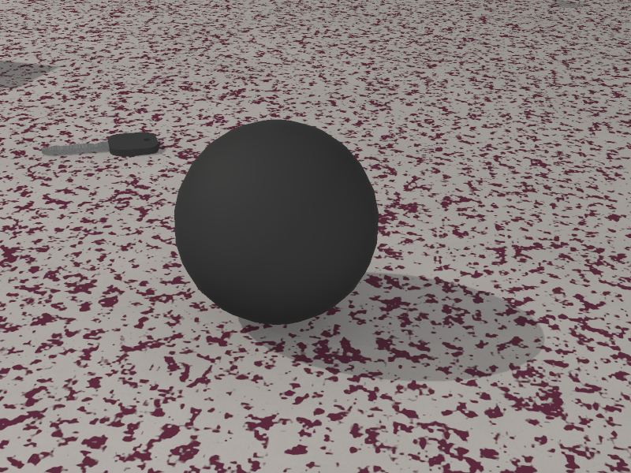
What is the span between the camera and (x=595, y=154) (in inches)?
17.79

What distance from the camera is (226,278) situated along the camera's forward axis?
266 millimetres

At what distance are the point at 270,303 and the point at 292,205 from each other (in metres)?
0.032

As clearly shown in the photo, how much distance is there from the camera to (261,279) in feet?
0.861

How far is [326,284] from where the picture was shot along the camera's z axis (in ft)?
0.882

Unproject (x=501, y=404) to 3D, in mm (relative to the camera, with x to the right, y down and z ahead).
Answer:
(55, 49, 260)

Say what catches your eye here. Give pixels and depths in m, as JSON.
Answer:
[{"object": "key", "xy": [113, 145], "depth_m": 0.436}]

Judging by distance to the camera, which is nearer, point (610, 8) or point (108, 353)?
point (108, 353)

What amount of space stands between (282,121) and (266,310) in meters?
0.060

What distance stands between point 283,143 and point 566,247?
0.145 meters

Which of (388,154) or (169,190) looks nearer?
(169,190)

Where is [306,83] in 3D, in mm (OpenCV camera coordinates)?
(-6, -96, 554)

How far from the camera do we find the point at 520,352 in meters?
0.285

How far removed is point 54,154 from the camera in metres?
0.432

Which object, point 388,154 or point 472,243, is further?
point 388,154

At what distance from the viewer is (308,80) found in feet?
1.833

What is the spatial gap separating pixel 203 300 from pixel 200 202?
5.5 centimetres

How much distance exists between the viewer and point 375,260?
341mm
